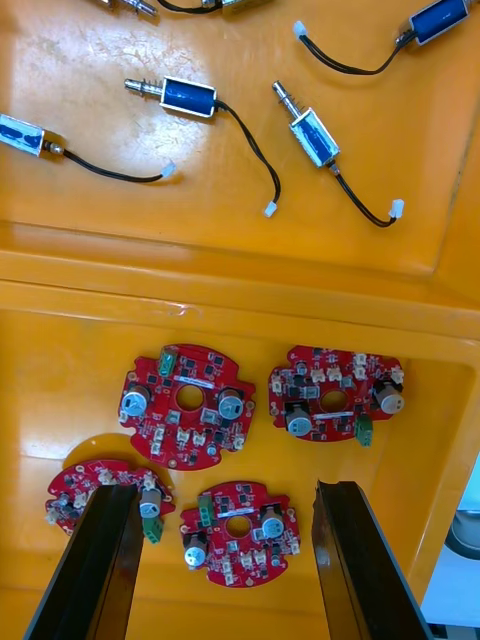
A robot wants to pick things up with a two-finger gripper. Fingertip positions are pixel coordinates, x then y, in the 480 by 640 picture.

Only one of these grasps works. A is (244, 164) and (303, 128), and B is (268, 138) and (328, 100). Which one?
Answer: B

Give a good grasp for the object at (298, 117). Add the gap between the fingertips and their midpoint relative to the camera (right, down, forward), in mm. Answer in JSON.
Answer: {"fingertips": [[275, 146], [326, 103]], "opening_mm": 37, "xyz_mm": [41, -108, 229]}

